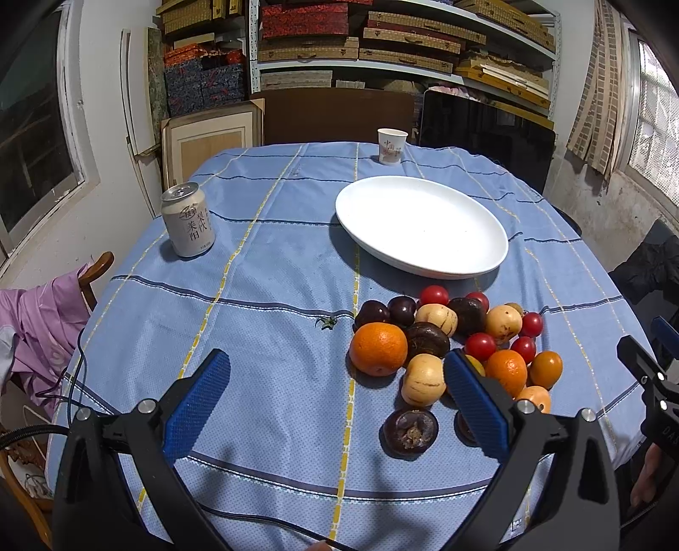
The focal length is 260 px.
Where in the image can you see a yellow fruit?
[478, 365]

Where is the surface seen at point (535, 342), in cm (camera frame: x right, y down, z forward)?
(23.2, 7.3, 23.0)

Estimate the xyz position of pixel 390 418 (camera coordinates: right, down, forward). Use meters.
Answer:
(0.040, 0.102, 0.168)

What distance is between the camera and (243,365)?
0.703 ft

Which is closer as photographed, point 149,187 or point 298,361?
point 298,361

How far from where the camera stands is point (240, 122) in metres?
1.154

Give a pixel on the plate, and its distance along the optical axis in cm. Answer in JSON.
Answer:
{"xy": [420, 225], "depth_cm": 37.4}

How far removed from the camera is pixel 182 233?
29.0 centimetres

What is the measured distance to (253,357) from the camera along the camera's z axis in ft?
0.727

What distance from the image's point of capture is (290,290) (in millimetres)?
281

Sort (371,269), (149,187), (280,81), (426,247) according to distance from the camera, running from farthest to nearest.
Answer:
(149,187)
(280,81)
(426,247)
(371,269)

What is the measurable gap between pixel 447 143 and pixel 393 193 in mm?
1124

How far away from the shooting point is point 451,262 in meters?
0.315

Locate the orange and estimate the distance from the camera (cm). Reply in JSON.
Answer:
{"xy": [378, 349], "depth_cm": 18.7}

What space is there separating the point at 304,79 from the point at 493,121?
1.087 m

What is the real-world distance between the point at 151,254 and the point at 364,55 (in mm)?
1390

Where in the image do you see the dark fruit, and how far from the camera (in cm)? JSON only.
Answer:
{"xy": [411, 430], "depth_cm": 15.9}

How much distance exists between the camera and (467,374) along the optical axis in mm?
85

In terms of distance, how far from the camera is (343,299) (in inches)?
10.85

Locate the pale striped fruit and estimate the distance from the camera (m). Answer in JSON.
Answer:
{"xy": [422, 379], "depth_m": 0.172}

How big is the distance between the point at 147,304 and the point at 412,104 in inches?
58.69

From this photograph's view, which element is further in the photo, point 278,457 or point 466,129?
point 466,129
